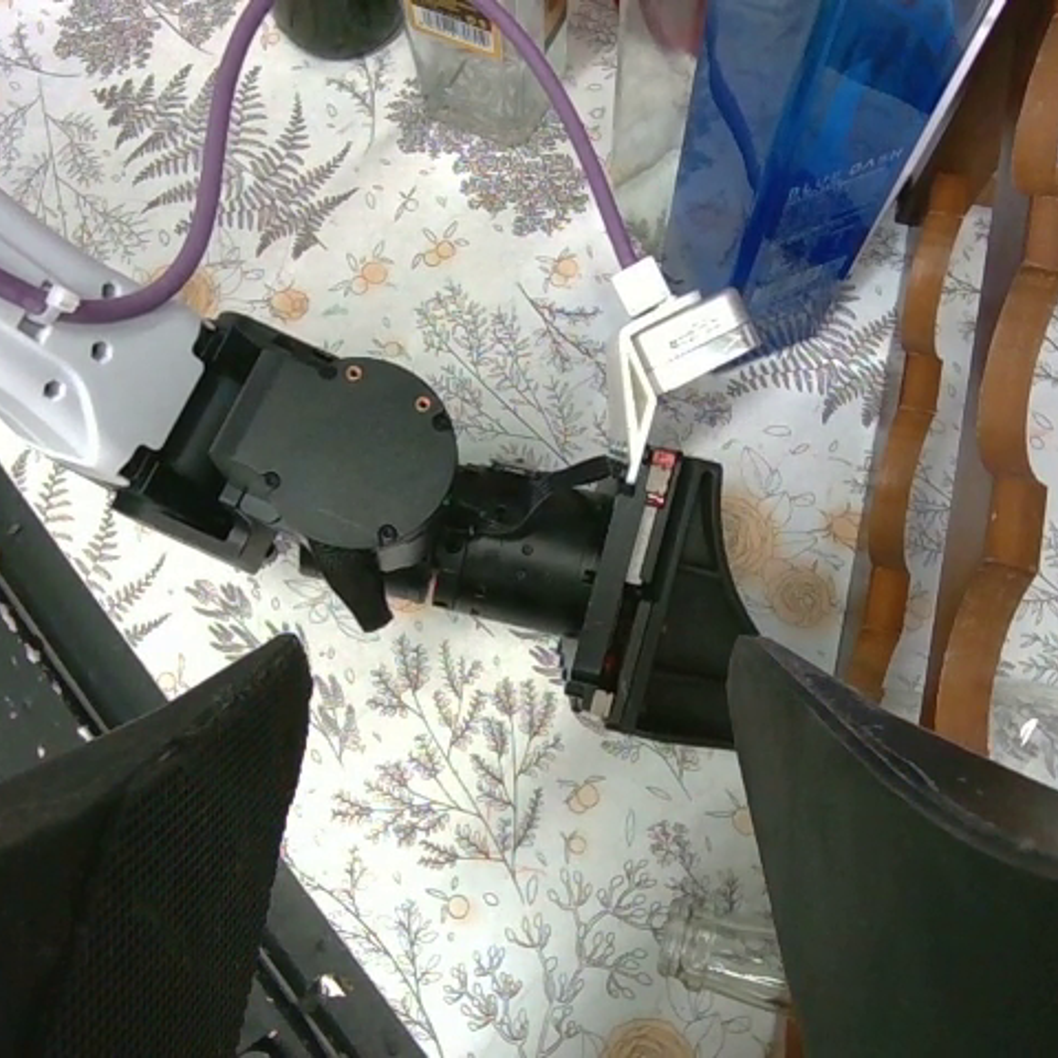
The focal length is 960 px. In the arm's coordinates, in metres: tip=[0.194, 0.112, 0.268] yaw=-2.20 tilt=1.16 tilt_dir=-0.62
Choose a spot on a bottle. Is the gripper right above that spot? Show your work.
Bottle: pixel (721, 959)
Spot straight below the gripper: (556, 758)
Error right in the picture ≈ 0.061 m
Error up in the picture ≈ -0.077 m
Picture right, in the arm's axes = (cos(yaw), sin(yaw)) = (cos(-2.20), sin(-2.20)) = (-0.589, -0.808)
Picture up, in the arm's axes = (-sin(yaw), cos(yaw)) = (0.808, -0.589)
Move = error right × picture right + error up × picture up = 0.061 × (-0.589, -0.808) + (-0.077) × (0.808, -0.589) = (-0.098, -0.004) m
New position = tip + move = (0.194, 0.112) + (-0.098, -0.004) = (0.096, 0.108) m
Distance to move = √((-0.098)² + (-0.004)²) = 0.098 m
Lined up (within 0.02 m)? 0.098 ≥ 0.02, so no
